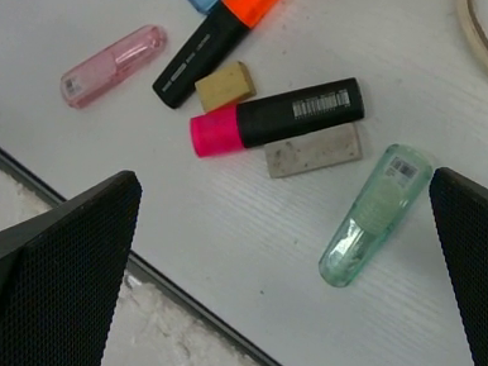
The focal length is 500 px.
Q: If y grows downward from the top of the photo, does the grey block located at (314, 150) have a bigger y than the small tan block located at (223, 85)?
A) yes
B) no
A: A
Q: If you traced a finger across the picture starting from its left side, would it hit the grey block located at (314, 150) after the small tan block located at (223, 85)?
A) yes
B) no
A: A
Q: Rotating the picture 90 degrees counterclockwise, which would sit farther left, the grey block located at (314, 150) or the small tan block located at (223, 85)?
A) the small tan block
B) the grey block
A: A
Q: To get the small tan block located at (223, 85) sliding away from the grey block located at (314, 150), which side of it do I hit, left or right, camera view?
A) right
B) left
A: A
